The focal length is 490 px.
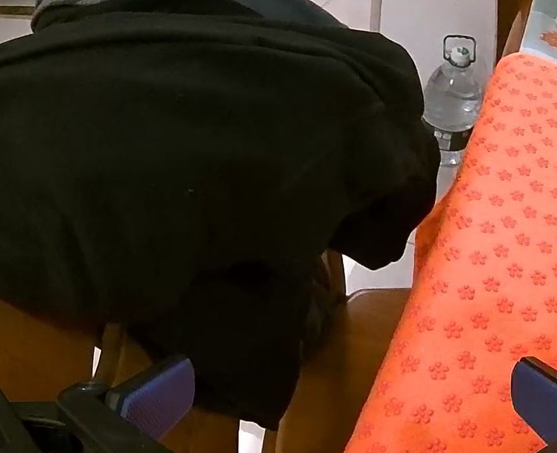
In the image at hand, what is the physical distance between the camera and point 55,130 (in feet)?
0.647

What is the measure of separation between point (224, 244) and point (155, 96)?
8.3 cm

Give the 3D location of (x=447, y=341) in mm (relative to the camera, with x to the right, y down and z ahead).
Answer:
(102, 71, 280)

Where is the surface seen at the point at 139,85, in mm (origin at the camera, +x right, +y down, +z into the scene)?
(-64, -62, 206)

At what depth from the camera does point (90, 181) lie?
0.670 ft

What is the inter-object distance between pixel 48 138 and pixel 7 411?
147mm

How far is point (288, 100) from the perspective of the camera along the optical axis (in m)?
0.235

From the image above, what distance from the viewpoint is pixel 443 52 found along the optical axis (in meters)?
1.197

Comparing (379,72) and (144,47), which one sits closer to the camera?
(144,47)

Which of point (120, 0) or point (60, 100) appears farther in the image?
point (120, 0)

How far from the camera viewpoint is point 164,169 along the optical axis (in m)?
0.217

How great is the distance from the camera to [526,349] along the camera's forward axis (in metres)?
0.269

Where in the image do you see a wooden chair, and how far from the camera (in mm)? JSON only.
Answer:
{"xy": [4, 354], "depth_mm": 200}

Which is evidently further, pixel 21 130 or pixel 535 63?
pixel 535 63

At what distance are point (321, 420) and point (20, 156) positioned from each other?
517 mm

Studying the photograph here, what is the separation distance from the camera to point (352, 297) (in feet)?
2.282

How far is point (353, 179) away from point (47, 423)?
0.220 meters

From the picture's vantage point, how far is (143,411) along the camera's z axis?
10.1cm
